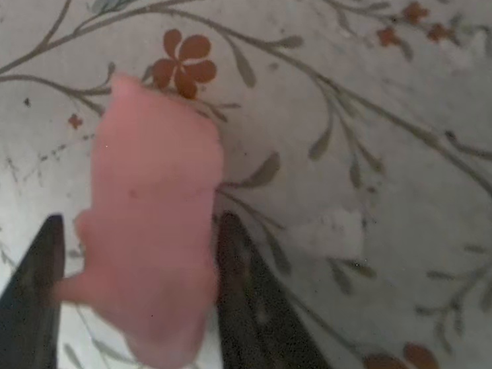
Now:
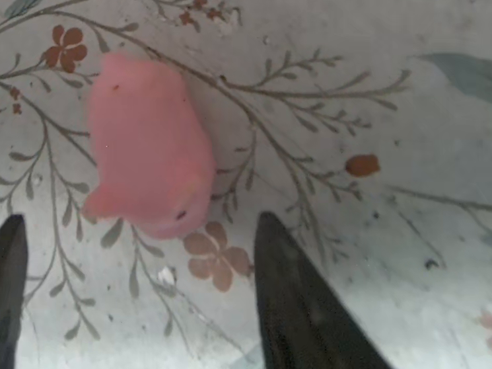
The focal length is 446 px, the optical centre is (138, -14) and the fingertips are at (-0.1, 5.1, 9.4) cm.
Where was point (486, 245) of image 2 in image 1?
out of view
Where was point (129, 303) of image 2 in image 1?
out of view
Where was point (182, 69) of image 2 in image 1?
[377, 113]
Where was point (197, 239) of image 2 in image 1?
[387, 364]
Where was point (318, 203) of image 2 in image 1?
out of view
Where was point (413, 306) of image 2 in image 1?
out of view
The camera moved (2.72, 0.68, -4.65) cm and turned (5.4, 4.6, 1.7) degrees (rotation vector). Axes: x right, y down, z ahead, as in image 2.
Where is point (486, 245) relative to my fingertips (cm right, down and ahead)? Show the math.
In image 1: out of view, so can't triangulate
Depth ≈ 10.7 cm
Right of the camera ≈ 8.4 cm
Down from the camera ≈ 5.8 cm
From the fingertips = (right, down, depth) − fingertips = (8.4, 5.8, 10.7) − (-0.1, 5.1, 9.4) = (8.5, 0.7, 1.3) cm
Between the fingers? no
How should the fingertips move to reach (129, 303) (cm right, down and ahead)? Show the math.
In image 1: out of view, so can't triangulate
Depth ≈ 13.7 cm
Right of the camera ≈ -0.3 cm
Down from the camera ≈ 9.1 cm
From the fingertips = (right, down, depth) − fingertips = (-0.3, 9.1, 13.7) − (-0.1, 5.1, 9.4) = (-0.2, 4.0, 4.3) cm
Between the fingers? no
